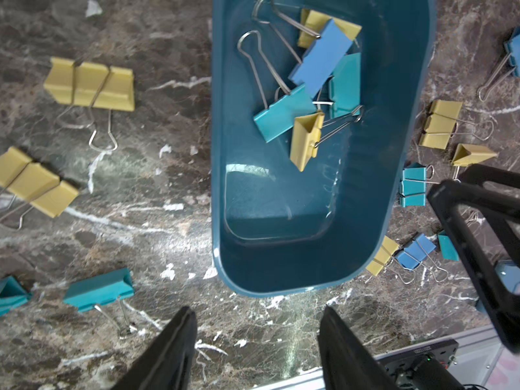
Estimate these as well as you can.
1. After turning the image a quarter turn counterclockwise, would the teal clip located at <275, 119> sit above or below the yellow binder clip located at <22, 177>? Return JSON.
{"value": "above"}
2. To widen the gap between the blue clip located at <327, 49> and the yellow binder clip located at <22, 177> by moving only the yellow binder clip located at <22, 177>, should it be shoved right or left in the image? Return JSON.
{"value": "left"}
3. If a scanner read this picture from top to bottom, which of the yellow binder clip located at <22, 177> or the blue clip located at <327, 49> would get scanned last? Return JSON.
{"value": "the yellow binder clip"}
